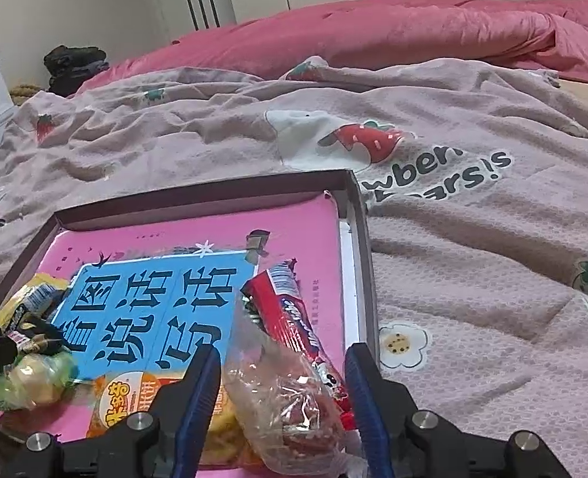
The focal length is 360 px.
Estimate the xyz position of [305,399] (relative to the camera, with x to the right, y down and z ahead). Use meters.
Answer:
(0.004, 0.054, 0.110)

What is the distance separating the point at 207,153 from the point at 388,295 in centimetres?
26.3

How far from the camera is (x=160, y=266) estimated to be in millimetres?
257

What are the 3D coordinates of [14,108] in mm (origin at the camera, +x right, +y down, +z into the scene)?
(-1262, -625, 1156)

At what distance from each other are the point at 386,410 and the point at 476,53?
743mm

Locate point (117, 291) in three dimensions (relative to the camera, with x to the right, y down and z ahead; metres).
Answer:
(-0.134, 0.039, 0.242)

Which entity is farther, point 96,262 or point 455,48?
point 455,48

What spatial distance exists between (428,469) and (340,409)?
7.1cm

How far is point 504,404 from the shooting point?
0.443 ft

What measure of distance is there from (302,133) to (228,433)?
0.286m

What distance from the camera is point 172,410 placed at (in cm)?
7.8

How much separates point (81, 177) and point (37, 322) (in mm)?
270

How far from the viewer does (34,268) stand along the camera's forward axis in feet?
0.893

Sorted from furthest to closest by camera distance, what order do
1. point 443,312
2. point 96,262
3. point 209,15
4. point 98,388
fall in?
point 209,15 → point 96,262 → point 443,312 → point 98,388

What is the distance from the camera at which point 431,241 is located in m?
0.223

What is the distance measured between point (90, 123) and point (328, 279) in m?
0.519

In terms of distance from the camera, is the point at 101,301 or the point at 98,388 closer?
the point at 98,388

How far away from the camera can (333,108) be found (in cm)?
38.6

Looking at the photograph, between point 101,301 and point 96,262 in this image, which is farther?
point 96,262

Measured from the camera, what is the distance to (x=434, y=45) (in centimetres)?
56.3

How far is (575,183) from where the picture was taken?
22.2 cm

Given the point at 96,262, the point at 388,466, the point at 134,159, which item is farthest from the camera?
the point at 134,159

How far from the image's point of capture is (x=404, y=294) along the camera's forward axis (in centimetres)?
20.2
